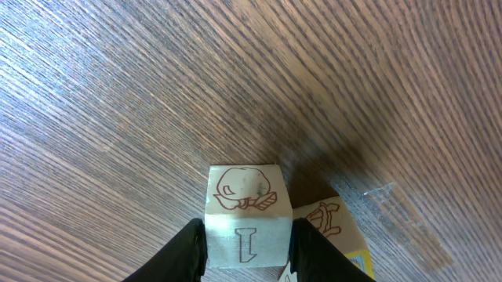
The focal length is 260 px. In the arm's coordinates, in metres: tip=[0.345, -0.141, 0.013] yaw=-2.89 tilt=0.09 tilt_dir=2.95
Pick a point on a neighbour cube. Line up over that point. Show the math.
Neighbour cube: at (333, 223)
Going straight down, the gripper lands at: (249, 231)
Error right in the picture ~ 0.038 m
Error up in the picture ~ -0.010 m (as if seen from straight overhead; perspective puts the point's pixel above the landing spot)
Picture right, in the arm's axes = (cos(yaw), sin(yaw)) = (cos(-2.89), sin(-2.89)) = (-0.969, -0.249)
Picture up, in the arm's axes = (-sin(yaw), cos(yaw)) = (0.249, -0.969)
Move = error right * picture right + error up * picture up = 0.038 * (-0.969, -0.249) + (-0.010) * (0.249, -0.969) = (-0.039, 0.000) m
Target = tip + move = (0.345, -0.141) + (-0.039, 0.000) = (0.306, -0.141) m
Distance to move = sqrt((-0.039)**2 + 0.000**2) = 0.039 m
Lined up already (within 0.02 m)? 0.039 >= 0.02, so no
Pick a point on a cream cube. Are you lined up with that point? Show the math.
Cream cube: at (243, 188)
Going straight down, the gripper lands at: (249, 231)
Error right in the picture ~ -0.001 m
Error up in the picture ~ 0.012 m
Picture right, in the arm's axes = (cos(yaw), sin(yaw)) = (cos(-2.89), sin(-2.89)) = (-0.969, -0.249)
Picture up, in the arm's axes = (-sin(yaw), cos(yaw)) = (0.249, -0.969)
Move = error right * picture right + error up * picture up = -0.001 * (-0.969, -0.249) + 0.012 * (0.249, -0.969) = (0.004, -0.011) m
Target = tip + move = (0.345, -0.141) + (0.004, -0.011) = (0.349, -0.152) m
Distance to move = sqrt(0.004**2 + (-0.011)**2) = 0.012 m
Lined up (within 0.02 m)? 0.012 < 0.02, so yes
